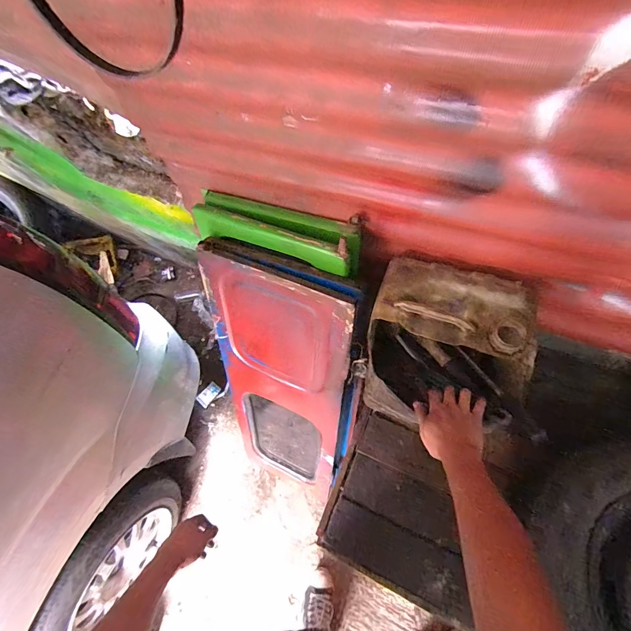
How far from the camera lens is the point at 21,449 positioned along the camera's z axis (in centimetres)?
74.9

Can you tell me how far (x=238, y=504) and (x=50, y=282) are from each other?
1093 millimetres

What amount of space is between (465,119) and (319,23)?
8.31 inches

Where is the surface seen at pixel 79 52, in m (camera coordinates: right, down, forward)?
(-0.301, -0.335, 0.462)

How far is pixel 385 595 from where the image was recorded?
119.2cm

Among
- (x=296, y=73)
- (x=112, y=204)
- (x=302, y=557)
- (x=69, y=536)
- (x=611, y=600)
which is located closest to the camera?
(x=296, y=73)

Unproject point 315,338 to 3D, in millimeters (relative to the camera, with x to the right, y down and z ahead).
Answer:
(0, 49, 761)

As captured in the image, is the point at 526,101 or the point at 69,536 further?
the point at 69,536

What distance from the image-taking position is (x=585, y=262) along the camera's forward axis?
64.1cm

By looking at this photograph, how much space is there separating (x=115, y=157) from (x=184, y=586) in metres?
1.55

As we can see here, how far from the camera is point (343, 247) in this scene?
25.49 inches

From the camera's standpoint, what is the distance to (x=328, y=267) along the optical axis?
0.68 m

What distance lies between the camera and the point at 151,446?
1118 mm

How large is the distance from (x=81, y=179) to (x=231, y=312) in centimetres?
108.1

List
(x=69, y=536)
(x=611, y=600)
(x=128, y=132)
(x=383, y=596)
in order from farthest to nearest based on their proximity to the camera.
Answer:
(x=383, y=596) → (x=128, y=132) → (x=69, y=536) → (x=611, y=600)

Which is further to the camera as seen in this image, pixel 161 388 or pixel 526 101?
pixel 161 388

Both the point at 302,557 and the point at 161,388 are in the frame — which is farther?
the point at 302,557

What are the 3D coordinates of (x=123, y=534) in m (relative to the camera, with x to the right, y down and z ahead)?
(-0.566, 0.646, 1.068)

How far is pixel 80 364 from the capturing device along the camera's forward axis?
2.702 ft

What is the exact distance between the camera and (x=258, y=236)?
0.75 m

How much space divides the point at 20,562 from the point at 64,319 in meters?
0.53

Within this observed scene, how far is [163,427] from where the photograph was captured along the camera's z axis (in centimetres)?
117.8

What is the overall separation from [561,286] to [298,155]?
0.55 m
